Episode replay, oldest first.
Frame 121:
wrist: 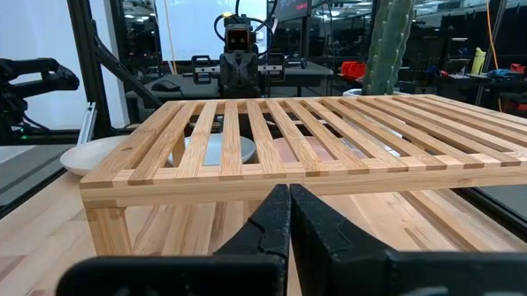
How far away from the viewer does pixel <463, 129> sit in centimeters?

26.6 centimeters

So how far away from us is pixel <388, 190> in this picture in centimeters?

19.3 centimeters

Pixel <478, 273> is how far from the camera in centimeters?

3.6 centimeters

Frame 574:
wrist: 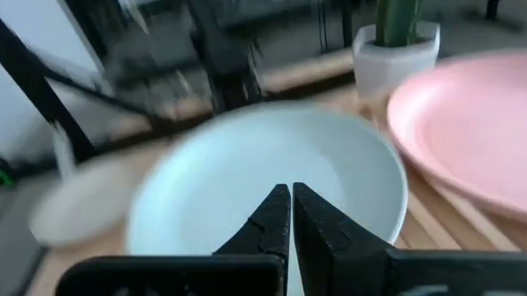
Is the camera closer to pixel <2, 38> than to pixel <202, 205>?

No

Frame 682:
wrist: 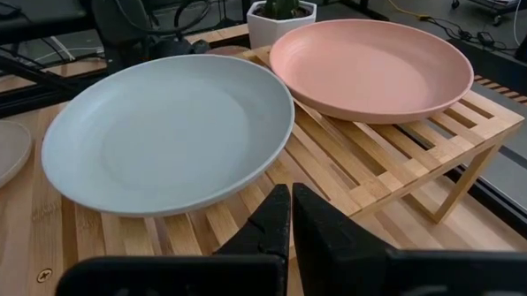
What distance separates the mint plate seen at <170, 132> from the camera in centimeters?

25.2 centimeters

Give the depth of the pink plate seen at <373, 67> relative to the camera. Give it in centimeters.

31.6 centimeters

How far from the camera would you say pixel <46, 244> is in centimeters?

18.7 centimeters

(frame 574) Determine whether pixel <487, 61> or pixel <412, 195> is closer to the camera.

Pixel <412, 195>

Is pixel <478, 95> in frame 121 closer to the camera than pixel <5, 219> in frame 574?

No

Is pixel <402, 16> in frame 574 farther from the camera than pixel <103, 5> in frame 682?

Yes

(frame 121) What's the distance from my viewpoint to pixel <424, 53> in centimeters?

246.8 centimeters

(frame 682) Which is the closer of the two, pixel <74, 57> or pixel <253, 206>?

Pixel <253, 206>

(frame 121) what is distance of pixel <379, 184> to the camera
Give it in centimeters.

19.1 centimeters

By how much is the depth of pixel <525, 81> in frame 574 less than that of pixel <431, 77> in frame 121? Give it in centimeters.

226.3 centimeters

